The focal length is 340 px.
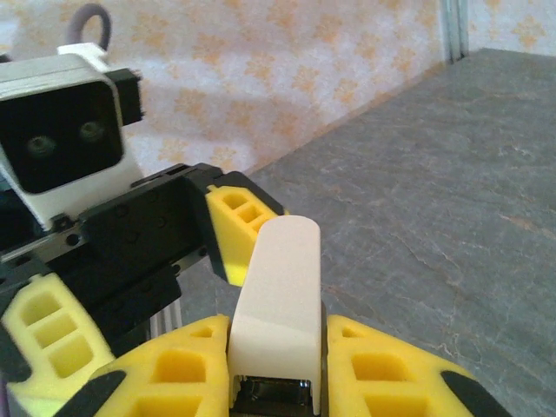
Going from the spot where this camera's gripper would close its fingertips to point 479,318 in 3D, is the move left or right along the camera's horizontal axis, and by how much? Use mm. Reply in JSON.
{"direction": "right", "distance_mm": 175}

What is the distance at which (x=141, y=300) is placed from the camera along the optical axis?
0.177m

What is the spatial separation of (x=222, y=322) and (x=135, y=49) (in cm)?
57.2

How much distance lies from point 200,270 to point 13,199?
1.082 ft

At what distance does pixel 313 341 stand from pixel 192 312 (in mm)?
395

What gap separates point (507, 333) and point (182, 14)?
0.593 metres

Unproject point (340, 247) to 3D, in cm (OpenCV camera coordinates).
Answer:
(7.4, 5.2, 42.5)

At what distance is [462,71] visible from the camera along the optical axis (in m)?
0.637

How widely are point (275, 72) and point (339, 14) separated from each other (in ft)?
0.512

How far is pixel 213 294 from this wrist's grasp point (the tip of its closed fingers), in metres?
0.376

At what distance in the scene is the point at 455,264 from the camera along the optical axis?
34.7 centimetres

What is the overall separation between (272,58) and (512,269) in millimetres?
500

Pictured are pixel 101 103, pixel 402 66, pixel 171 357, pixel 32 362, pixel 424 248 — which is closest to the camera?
pixel 171 357

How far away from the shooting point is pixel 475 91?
0.569 meters

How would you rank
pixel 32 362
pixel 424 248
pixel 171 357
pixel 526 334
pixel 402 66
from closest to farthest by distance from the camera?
1. pixel 171 357
2. pixel 32 362
3. pixel 526 334
4. pixel 424 248
5. pixel 402 66

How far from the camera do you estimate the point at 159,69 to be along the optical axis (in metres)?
0.560

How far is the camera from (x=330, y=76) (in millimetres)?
670

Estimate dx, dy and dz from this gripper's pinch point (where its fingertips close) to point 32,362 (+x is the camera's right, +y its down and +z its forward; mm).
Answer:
(-76, 13, 9)

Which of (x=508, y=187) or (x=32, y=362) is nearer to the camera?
(x=32, y=362)

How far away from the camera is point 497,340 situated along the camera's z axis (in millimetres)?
280

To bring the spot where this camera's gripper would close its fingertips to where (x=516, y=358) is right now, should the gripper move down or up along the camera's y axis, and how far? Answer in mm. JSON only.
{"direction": "down", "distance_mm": 85}

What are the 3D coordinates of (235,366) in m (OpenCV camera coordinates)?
(-0.011, 0.037, 0.079)

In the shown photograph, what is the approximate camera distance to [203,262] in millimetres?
506

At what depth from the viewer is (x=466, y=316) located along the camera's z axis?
0.997ft

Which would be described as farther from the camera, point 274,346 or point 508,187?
point 508,187

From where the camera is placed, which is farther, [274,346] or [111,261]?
[111,261]

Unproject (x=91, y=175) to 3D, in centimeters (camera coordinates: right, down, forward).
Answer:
(-8.2, -1.3, 14.6)
